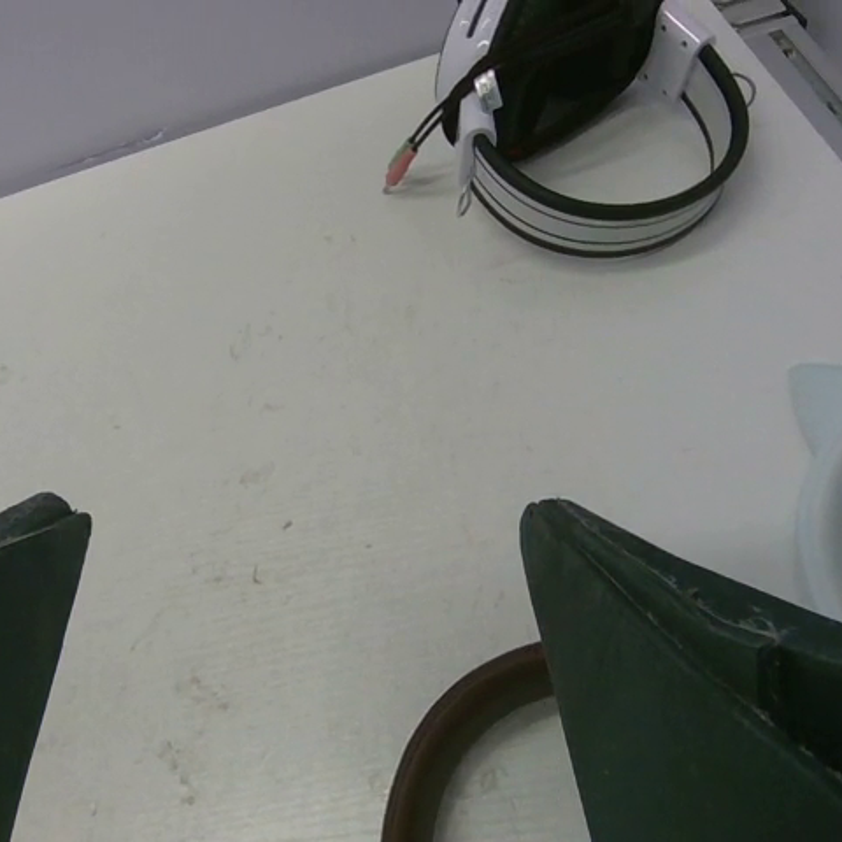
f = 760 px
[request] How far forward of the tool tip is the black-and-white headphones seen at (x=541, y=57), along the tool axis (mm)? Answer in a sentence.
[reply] The forward offset of the black-and-white headphones seen at (x=541, y=57) from the gripper's fingertips along the approach axis is 318 mm.
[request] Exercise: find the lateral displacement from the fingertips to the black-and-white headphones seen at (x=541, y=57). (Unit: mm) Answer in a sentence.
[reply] Compared with the fingertips, the black-and-white headphones seen at (x=541, y=57) sit off to the side by 122 mm to the right.
